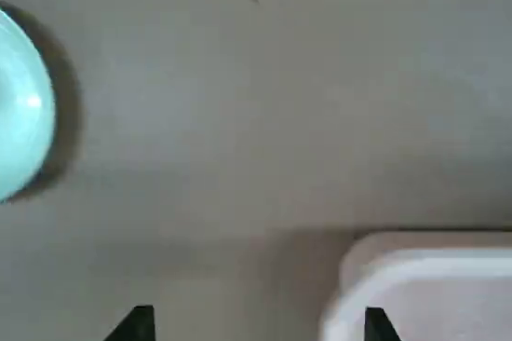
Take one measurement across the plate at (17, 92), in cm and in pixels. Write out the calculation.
True span: about 15.3 cm
Opposite edges: (18, 25), (18, 190)
Span in the image = 190 - 25 = 165 px
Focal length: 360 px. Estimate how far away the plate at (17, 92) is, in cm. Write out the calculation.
Distance from the camera = focal length * true span / span in the image = 360 * 15.3 / 165 = 33.4 cm
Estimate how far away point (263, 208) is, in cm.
36.0
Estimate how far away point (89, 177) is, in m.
0.367
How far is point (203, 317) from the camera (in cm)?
38.5
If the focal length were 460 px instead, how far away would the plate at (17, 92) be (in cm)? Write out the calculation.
Distance from the camera = focal length * true span / span in the image = 460 * 15.3 / 165 = 42.7 cm
